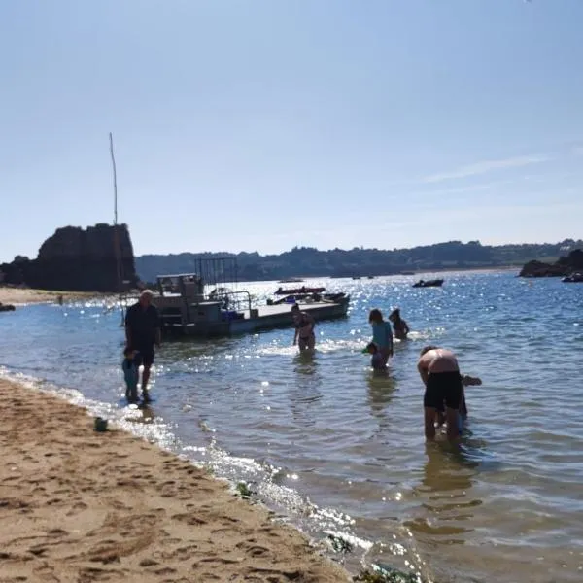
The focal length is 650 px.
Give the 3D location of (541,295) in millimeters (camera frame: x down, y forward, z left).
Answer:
(416, 61344, -23787)

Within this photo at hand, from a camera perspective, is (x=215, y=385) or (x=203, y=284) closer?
(x=215, y=385)

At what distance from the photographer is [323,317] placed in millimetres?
37656

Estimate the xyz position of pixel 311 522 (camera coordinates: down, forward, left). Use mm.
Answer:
(2041, 5707, -176)

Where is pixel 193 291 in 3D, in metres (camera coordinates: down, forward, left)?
(-0.02, 28.88, 4.37)

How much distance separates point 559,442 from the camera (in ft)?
26.8

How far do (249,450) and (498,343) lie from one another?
15068 mm

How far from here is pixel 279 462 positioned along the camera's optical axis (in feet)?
25.7

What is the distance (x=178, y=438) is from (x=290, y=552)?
4.68 metres

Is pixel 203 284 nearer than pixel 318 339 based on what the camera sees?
No

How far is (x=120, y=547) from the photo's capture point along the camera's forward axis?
15.9 feet

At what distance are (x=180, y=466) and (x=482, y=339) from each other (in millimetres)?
17873

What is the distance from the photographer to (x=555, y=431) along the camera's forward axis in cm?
872

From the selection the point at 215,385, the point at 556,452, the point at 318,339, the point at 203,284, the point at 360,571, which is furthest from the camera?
the point at 203,284

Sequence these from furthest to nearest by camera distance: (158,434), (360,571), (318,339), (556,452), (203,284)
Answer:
(203,284), (318,339), (158,434), (556,452), (360,571)

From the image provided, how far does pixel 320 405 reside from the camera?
37.4 ft

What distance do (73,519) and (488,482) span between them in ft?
13.3

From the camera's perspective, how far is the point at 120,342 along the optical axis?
29.6 metres

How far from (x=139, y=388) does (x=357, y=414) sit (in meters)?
6.18

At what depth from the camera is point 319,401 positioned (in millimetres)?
11820

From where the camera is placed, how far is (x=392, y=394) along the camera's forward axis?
1202 cm

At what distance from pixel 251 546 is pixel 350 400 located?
6.95 metres

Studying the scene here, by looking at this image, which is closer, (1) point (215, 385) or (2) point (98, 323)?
(1) point (215, 385)
